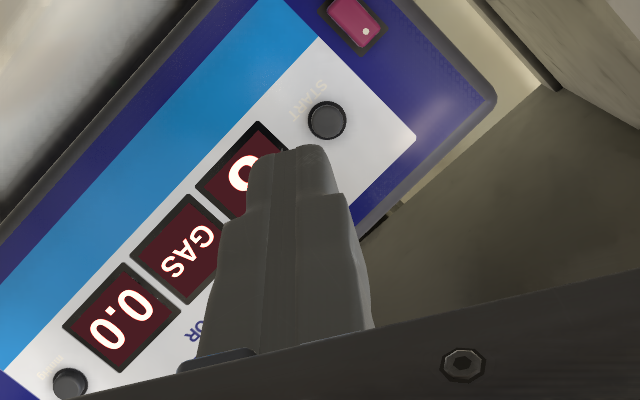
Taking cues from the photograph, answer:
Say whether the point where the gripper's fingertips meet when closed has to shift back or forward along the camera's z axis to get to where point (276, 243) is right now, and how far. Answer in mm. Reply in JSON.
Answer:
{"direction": "back", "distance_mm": 42}

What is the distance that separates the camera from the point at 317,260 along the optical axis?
4.10 inches

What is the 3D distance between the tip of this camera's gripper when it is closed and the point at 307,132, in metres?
0.103

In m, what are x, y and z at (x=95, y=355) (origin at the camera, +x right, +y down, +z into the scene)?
(-0.109, 0.076, 0.280)

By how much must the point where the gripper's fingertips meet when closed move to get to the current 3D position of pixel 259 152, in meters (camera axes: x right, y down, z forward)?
(-0.021, -0.016, 0.100)

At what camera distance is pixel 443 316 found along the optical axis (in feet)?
0.219

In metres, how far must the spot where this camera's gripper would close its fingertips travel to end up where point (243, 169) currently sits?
0.106

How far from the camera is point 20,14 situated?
15.2 cm

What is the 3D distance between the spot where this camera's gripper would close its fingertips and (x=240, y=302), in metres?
0.061

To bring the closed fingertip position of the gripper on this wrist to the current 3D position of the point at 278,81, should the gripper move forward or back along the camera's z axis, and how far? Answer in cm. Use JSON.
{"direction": "forward", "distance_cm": 9.4}

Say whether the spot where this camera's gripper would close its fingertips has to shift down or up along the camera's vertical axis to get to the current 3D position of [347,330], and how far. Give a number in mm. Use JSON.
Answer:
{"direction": "down", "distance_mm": 25}

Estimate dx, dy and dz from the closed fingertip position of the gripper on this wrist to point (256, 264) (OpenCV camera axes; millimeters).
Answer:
(-6, 17, -47)

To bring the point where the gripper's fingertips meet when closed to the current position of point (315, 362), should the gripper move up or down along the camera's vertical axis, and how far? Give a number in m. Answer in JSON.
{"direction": "down", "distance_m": 0.024}

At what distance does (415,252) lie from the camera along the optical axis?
21.01 inches

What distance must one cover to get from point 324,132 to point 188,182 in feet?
0.215

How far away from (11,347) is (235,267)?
0.222 m

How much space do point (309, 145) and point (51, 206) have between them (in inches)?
6.53

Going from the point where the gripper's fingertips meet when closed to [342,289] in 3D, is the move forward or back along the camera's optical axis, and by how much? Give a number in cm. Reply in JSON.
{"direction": "back", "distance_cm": 6.0}

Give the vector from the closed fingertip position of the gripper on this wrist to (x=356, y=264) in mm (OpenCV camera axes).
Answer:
(13, 17, -45)

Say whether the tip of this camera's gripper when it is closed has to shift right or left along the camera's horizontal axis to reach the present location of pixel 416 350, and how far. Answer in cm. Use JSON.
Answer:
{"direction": "right", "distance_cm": 1.7}
